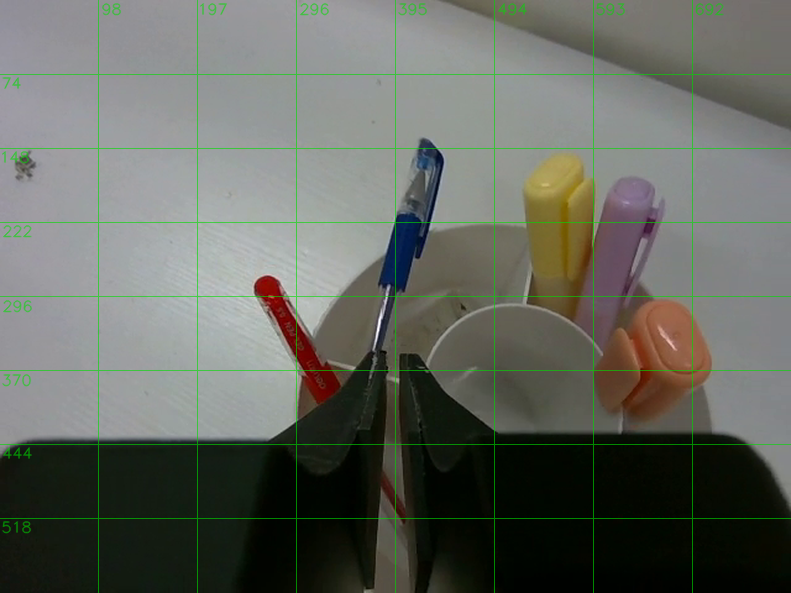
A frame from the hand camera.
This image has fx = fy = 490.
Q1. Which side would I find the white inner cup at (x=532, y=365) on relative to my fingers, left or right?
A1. Right, that's it.

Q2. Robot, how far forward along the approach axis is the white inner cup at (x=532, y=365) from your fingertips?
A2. Close to 1.9 centimeters.

